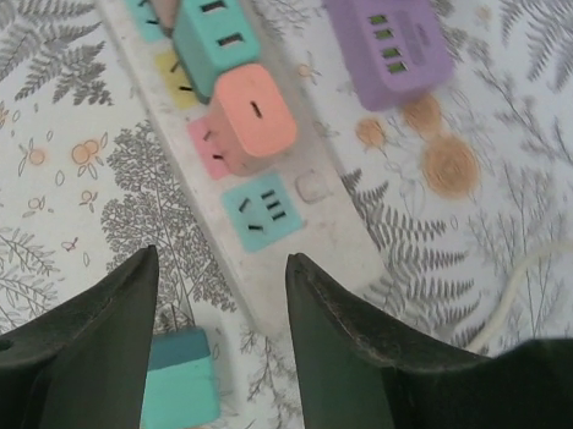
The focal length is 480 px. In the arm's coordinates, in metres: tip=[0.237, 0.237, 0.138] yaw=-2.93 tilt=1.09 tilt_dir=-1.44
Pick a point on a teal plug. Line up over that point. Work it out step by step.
Teal plug: pixel (181, 392)
Going straight down, the gripper lands at: (190, 282)
Offset right in the picture ~ -0.005 m
Offset up in the picture ~ -0.055 m
Picture right, in the arm's axes = (cos(yaw), sin(yaw)) = (cos(-2.93), sin(-2.93)) = (-0.978, -0.210)
Picture up, in the arm's axes = (-sin(yaw), cos(yaw)) = (0.210, -0.978)
Move = offset right * picture right + offset up * picture up = -0.005 * (-0.978, -0.210) + (-0.055) * (0.210, -0.978) = (-0.007, 0.055) m
Target = tip + move = (0.237, 0.237) + (-0.007, 0.055) = (0.230, 0.292) m
Distance to move = sqrt((-0.007)**2 + 0.055**2) = 0.055 m
Lined up already (within 0.02 m)? 0.055 >= 0.02, so no
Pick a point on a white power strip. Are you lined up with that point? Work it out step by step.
White power strip: pixel (320, 226)
Going straight down, the gripper lands at: (190, 282)
Offset right in the picture ~ 0.067 m
Offset up in the picture ~ 0.029 m
Picture right, in the arm's axes = (cos(yaw), sin(yaw)) = (cos(-2.93), sin(-2.93)) = (-0.978, -0.210)
Picture up, in the arm's axes = (-sin(yaw), cos(yaw)) = (0.210, -0.978)
Move = offset right * picture right + offset up * picture up = 0.067 * (-0.978, -0.210) + 0.029 * (0.210, -0.978) = (-0.059, -0.042) m
Target = tip + move = (0.237, 0.237) + (-0.059, -0.042) = (0.178, 0.195) m
Distance to move = sqrt((-0.059)**2 + (-0.042)**2) = 0.072 m
Lined up (within 0.02 m)? 0.072 >= 0.02, so no
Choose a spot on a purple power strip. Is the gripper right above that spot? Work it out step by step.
Purple power strip: pixel (391, 40)
Going straight down, the gripper lands at: (190, 282)
Offset right in the picture ~ 0.113 m
Offset up in the picture ~ 0.140 m
Picture right, in the arm's axes = (cos(yaw), sin(yaw)) = (cos(-2.93), sin(-2.93)) = (-0.978, -0.210)
Picture up, in the arm's axes = (-sin(yaw), cos(yaw)) = (0.210, -0.978)
Move = offset right * picture right + offset up * picture up = 0.113 * (-0.978, -0.210) + 0.140 * (0.210, -0.978) = (-0.081, -0.161) m
Target = tip + move = (0.237, 0.237) + (-0.081, -0.161) = (0.156, 0.076) m
Distance to move = sqrt((-0.081)**2 + (-0.161)**2) = 0.180 m
Lined up (within 0.02 m)? 0.180 >= 0.02, so no
